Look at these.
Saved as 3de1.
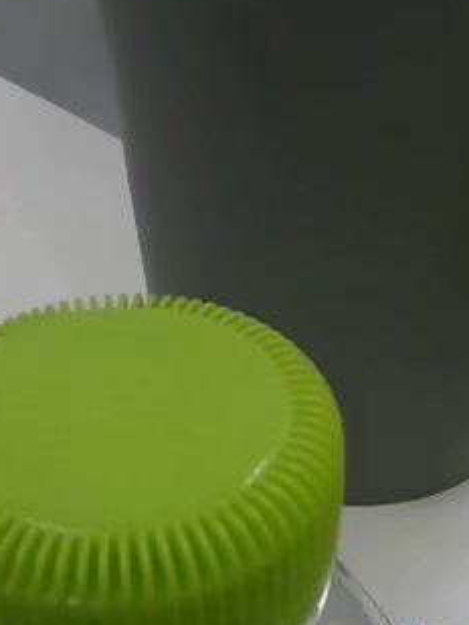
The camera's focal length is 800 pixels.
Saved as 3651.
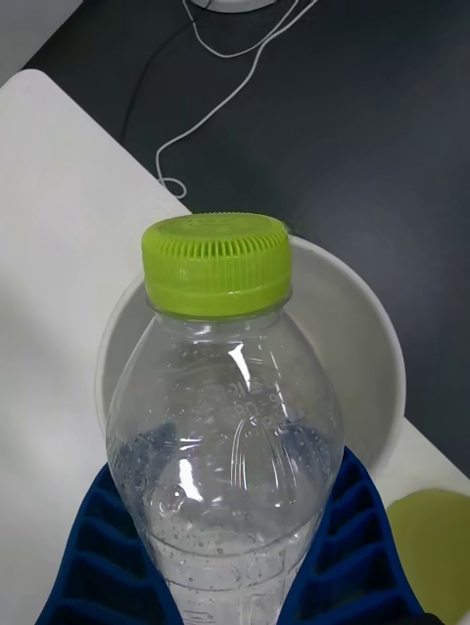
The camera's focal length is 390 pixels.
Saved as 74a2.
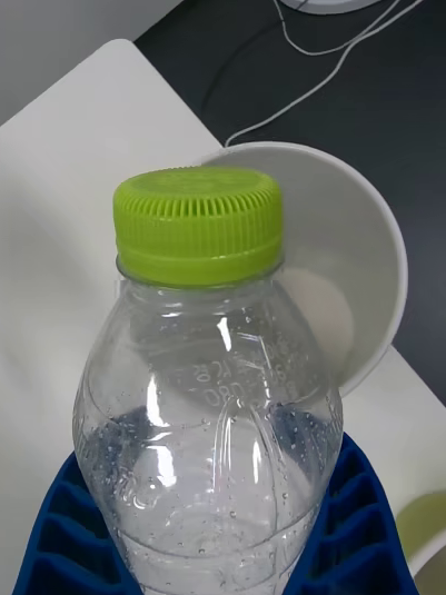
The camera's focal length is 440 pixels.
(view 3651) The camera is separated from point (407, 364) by 111.2 centimetres.
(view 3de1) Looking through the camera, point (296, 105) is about 22.2 centimetres away.
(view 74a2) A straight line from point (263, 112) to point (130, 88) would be 88.4 centimetres long.
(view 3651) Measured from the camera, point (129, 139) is 136.7 centimetres away.
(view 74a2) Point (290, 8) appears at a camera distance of 157.3 centimetres.
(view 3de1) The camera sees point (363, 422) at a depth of 28.9 centimetres.
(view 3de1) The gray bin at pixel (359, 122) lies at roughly 22.0 centimetres from the camera.
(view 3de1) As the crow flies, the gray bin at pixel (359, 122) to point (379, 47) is 1.9 centimetres.
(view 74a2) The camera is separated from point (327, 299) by 51.1 centimetres.
